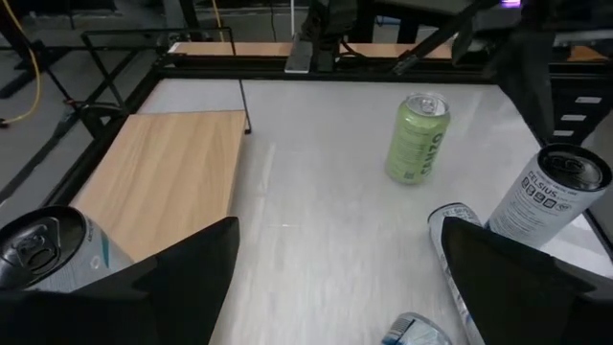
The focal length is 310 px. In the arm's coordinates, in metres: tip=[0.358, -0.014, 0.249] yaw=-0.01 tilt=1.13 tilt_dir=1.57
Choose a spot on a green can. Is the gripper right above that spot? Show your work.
Green can: at (422, 118)
Where the gripper would land: below the image
Gap right in the image: about 0.124 m
Gap up in the image: about 0.247 m
Image right, in the arm's axes = (cos(yaw), sin(yaw)) = (cos(-0.01), sin(-0.01)) = (1.000, -0.010)
Image up, in the arm's axes = (-sin(yaw), cos(yaw)) = (0.010, 1.000)
Move = gap right * image right + gap up * image up = 0.124 * (1.000, -0.010) + 0.247 * (0.010, 1.000) = (0.126, 0.246) m
Target = tip + move = (0.358, -0.014) + (0.126, 0.246) = (0.484, 0.232) m
Distance to move = sqrt(0.126^2 + 0.246^2) = 0.276 m
Lined up (within 0.02 m)? 0.276 >= 0.02, so no
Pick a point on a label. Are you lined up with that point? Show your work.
Label: at (541, 205)
Where the gripper would land: below the image
Gap right in the image: about 0.195 m
Gap up in the image: about 0.111 m
Image right, in the arm's axes = (cos(yaw), sin(yaw)) = (cos(-0.01), sin(-0.01)) = (1.000, -0.010)
Image up, in the arm's axes = (-sin(yaw), cos(yaw)) = (0.010, 1.000)
Move = gap right * image right + gap up * image up = 0.195 * (1.000, -0.010) + 0.111 * (0.010, 1.000) = (0.196, 0.109) m
Target = tip + move = (0.358, -0.014) + (0.196, 0.109) = (0.554, 0.095) m
Distance to move = sqrt(0.196^2 + 0.109^2) = 0.224 m
Lined up (within 0.02 m)? 0.224 >= 0.02, so no
